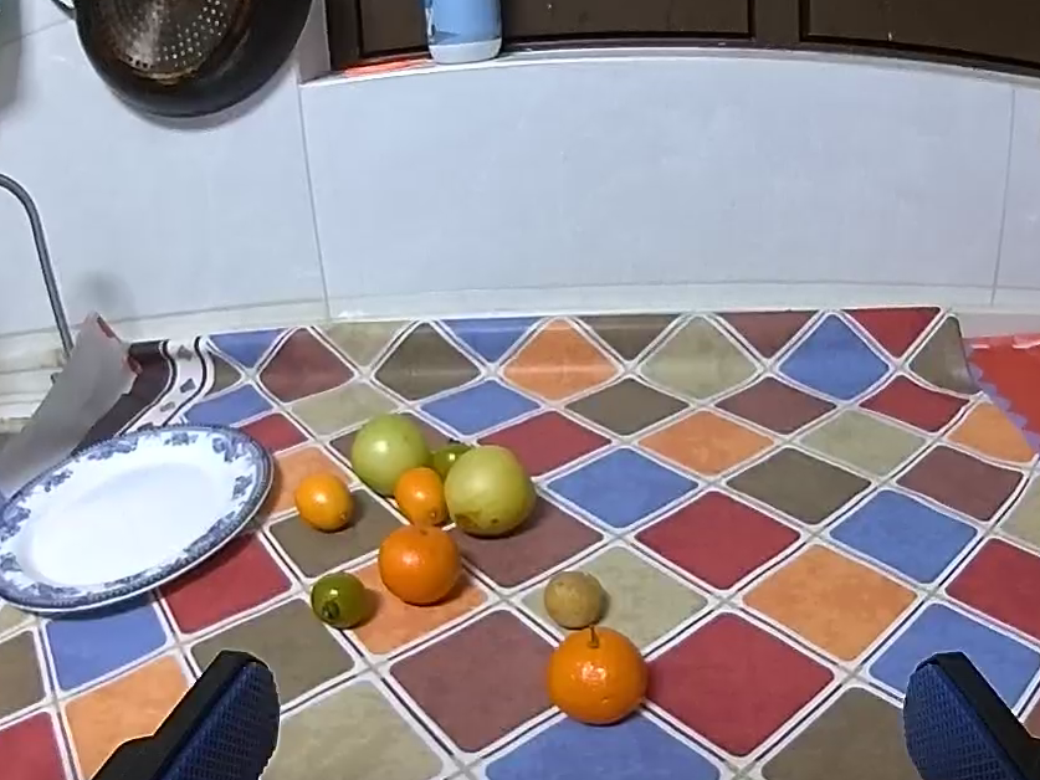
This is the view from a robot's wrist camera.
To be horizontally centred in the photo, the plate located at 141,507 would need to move right.
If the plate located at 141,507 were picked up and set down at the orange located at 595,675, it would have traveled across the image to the right.
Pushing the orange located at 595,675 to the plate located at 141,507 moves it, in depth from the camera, farther
